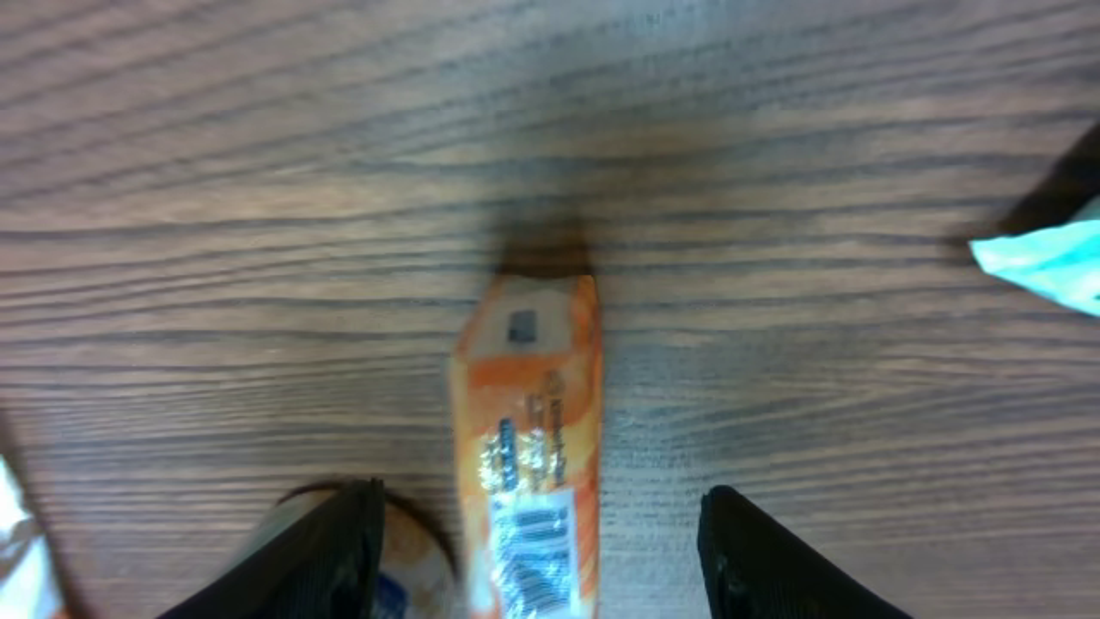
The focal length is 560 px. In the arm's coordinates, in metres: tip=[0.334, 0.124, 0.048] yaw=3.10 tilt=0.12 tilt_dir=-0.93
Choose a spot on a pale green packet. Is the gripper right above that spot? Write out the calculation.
Pale green packet: pixel (1049, 258)
Going straight down, the gripper lands at: (546, 492)
Offset right in the image ≈ 0.097 m
Offset up in the image ≈ 0.038 m
Image right, in the arm's axes = (cos(yaw), sin(yaw)) = (cos(3.10), sin(3.10)) = (-0.999, 0.042)
Image up, in the arm's axes = (-sin(yaw), cos(yaw)) = (-0.042, -0.999)
Move = offset right × image right + offset up × image up = 0.097 × (-0.999, 0.042) + 0.038 × (-0.042, -0.999) = (-0.098, -0.034) m
Goal = tip + move = (0.334, 0.124) + (-0.098, -0.034) = (0.236, 0.090) m
Distance to move = √((-0.098)² + (-0.034)²) = 0.104 m
Lined up (within 0.02 m)? 0.104 ≥ 0.02, so no
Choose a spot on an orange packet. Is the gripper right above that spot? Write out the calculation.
Orange packet: pixel (528, 353)
Going straight down, the gripper lands at: (546, 492)
Offset right in the image ≈ -0.004 m
Offset up in the image ≈ 0.025 m
Image right, in the arm's axes = (cos(yaw), sin(yaw)) = (cos(3.10), sin(3.10)) = (-0.999, 0.042)
Image up, in the arm's axes = (-sin(yaw), cos(yaw)) = (-0.042, -0.999)
Move = offset right × image right + offset up × image up = -0.004 × (-0.999, 0.042) + 0.025 × (-0.042, -0.999) = (0.003, -0.025) m
Goal = tip + move = (0.334, 0.124) + (0.003, -0.025) = (0.337, 0.099) m
Distance to move = √(0.003² + (-0.025)²) = 0.025 m
Lined up (within 0.02 m)? 0.025 ≥ 0.02, so no
